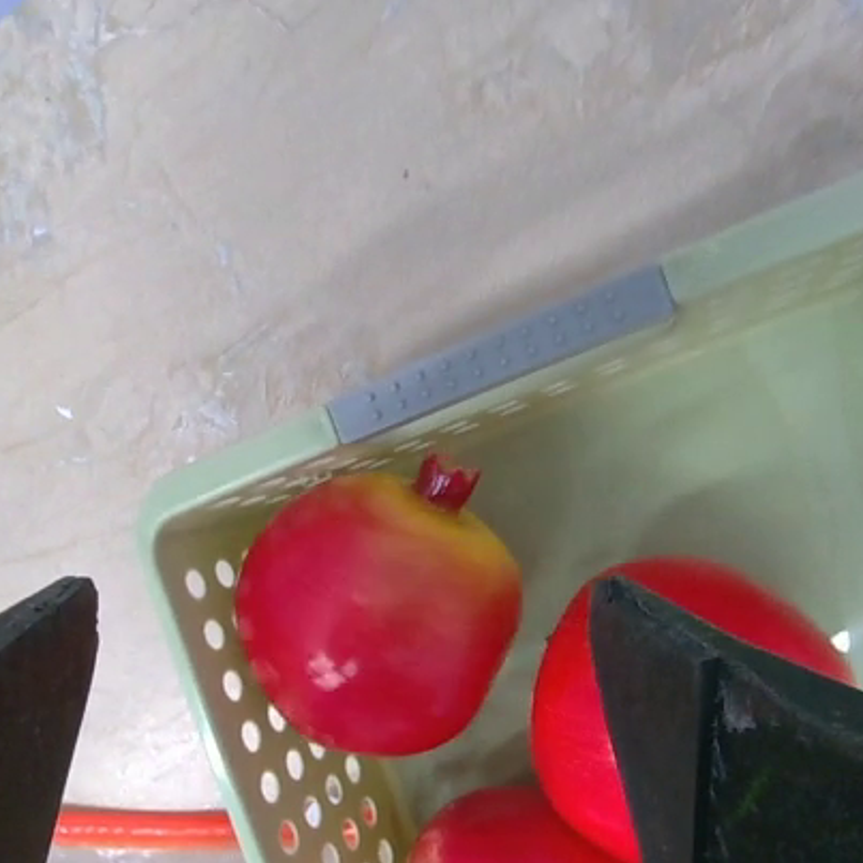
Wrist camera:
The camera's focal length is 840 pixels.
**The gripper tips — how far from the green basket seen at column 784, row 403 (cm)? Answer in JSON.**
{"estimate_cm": 16.1}

